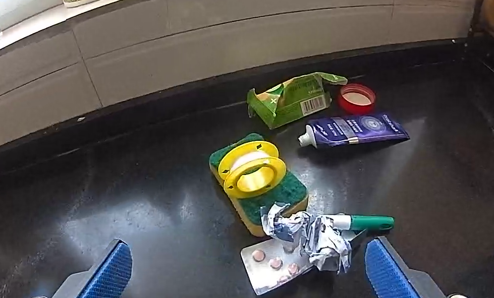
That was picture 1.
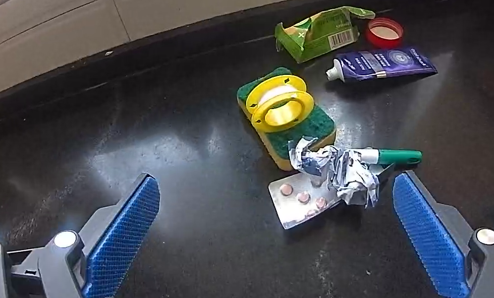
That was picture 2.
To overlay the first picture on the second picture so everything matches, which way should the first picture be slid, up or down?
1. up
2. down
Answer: 1
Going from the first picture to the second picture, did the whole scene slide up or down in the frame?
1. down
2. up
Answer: 2
